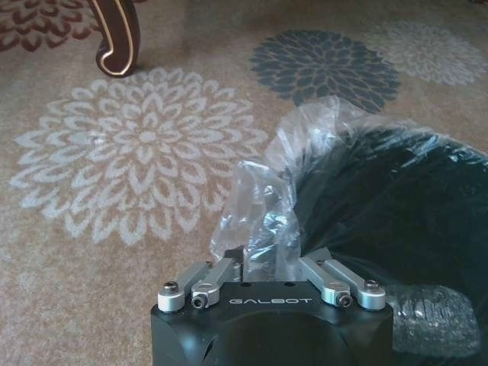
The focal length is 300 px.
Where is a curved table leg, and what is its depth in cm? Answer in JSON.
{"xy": [116, 15], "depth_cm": 57.2}
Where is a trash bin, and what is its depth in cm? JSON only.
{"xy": [380, 190], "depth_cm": 23.7}
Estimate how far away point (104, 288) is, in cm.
40.4
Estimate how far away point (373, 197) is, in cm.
24.0
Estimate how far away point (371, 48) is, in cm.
83.4
